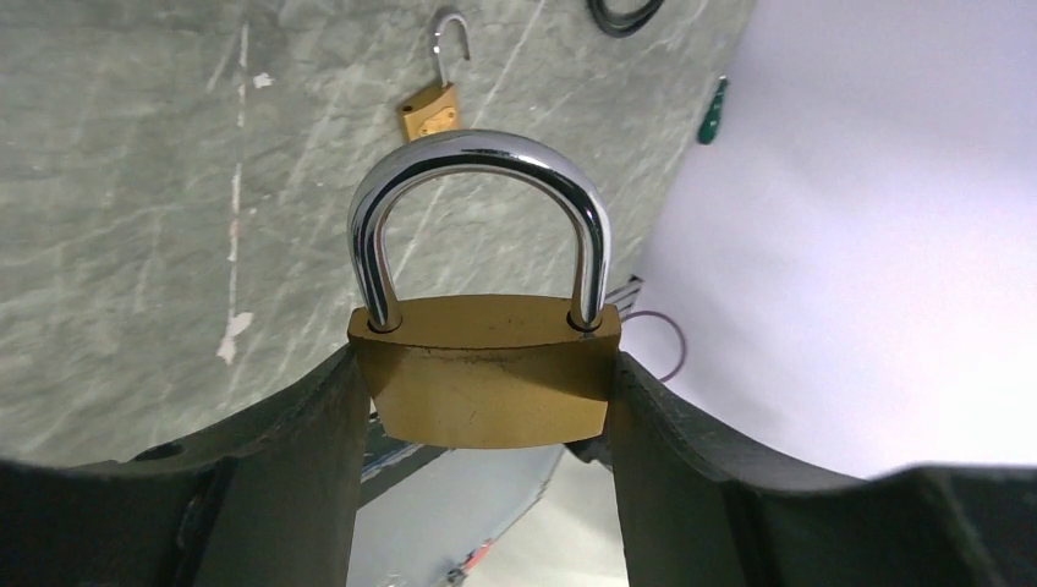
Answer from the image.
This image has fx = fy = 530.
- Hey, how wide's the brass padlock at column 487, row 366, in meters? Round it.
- 0.05 meters
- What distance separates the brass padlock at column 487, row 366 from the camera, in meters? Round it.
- 0.12 meters
